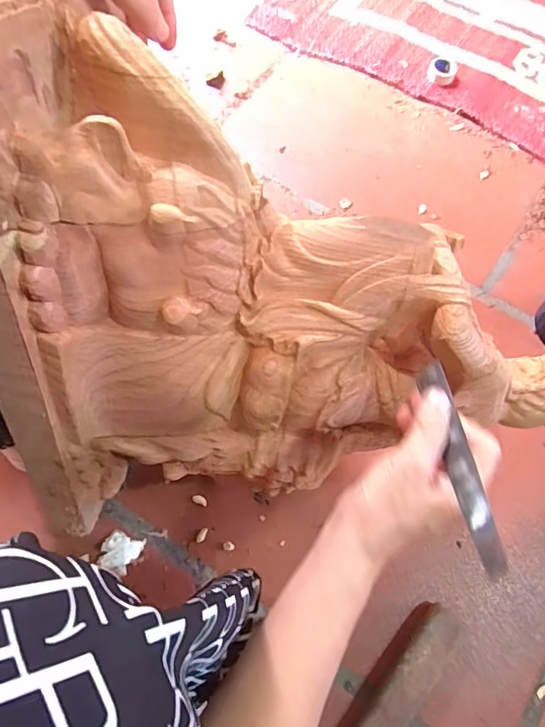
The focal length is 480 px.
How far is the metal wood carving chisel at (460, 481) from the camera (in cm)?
29.8
